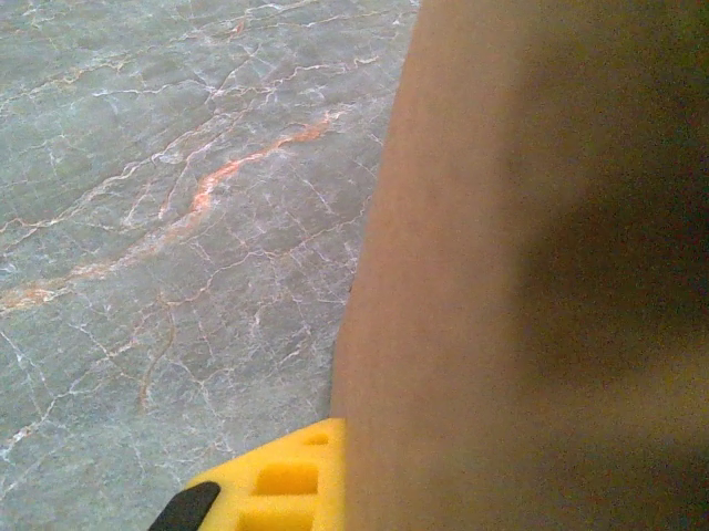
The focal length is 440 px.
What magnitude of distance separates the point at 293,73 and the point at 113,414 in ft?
0.60

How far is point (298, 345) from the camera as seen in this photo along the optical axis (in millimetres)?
165

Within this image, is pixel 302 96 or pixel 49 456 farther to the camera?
pixel 302 96

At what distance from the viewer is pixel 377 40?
0.839 ft

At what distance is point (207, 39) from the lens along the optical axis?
0.24 m

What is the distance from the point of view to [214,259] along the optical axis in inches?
6.99

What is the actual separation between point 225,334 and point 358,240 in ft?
0.22

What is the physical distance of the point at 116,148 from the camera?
0.650 feet

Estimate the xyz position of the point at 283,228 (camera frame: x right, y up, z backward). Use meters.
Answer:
(-0.028, 0.016, -0.188)

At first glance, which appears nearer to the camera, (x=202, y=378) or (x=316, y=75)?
(x=202, y=378)

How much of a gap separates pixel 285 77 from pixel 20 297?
0.16 metres

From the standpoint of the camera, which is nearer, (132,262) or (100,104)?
(132,262)

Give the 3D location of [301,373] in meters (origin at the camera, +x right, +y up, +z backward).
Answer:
(-0.017, -0.039, -0.160)

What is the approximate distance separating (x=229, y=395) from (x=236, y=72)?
0.17 meters

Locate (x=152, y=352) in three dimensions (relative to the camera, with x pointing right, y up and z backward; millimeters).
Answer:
(-71, -31, -157)

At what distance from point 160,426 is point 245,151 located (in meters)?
0.12

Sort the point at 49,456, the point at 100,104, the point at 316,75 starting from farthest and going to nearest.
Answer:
1. the point at 316,75
2. the point at 100,104
3. the point at 49,456

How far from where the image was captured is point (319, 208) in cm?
19.5

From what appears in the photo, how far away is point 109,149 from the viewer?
0.20 metres

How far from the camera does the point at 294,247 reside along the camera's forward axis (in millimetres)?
184

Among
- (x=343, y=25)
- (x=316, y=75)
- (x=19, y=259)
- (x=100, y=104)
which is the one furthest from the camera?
(x=343, y=25)

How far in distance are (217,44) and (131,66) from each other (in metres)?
0.05

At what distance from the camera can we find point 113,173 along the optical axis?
0.629ft
